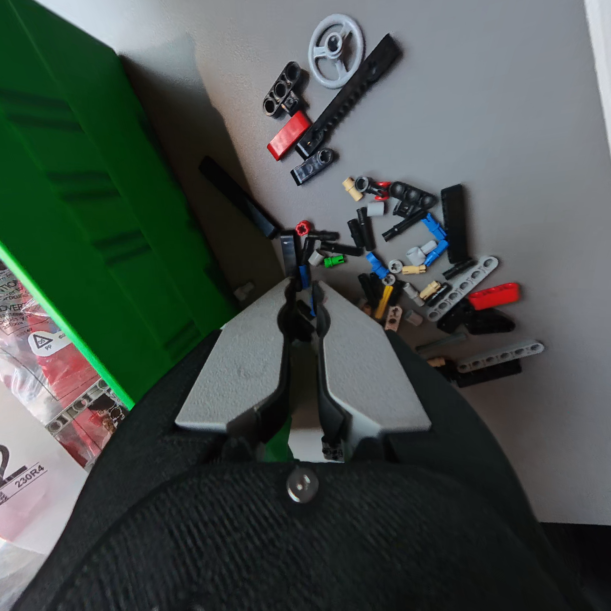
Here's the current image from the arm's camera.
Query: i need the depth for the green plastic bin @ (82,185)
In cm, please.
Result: 9.3 cm.
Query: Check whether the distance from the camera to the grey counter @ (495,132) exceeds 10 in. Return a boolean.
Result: False
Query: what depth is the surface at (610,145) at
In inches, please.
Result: 4.3 in.
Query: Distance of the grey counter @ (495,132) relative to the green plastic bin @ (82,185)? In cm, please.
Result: 17.0 cm.
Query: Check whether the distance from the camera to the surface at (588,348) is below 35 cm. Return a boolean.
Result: True
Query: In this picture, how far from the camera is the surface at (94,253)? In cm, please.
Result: 9.1 cm.
